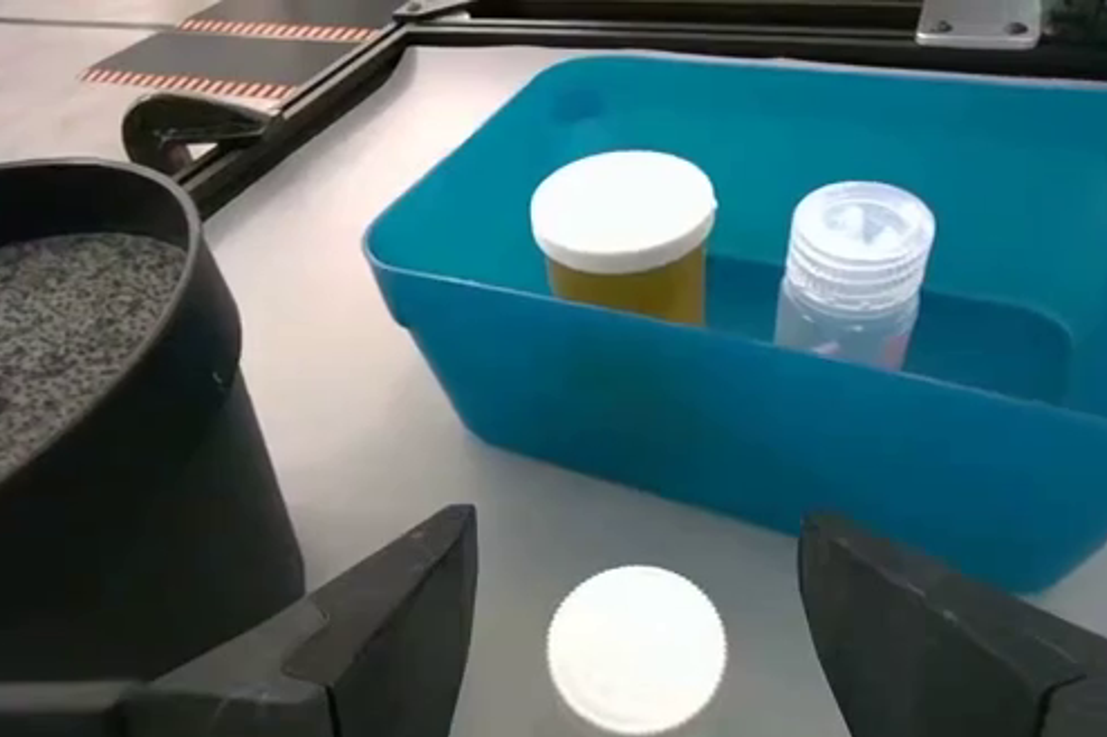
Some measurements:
If the white ribbed cap located at (863, 225) were picked up and set down at the teal bin located at (1083, 388), which way would it have moved across the image: left or right?
(A) left (B) right
B
To land on the teal bin located at (1083, 388), should the white ribbed cap located at (863, 225) move up or down on screen?
(A) up (B) down
B
Given a 1 centimetre finger opening, is the white ribbed cap located at (863, 225) too wide?
(A) Yes (B) No
A
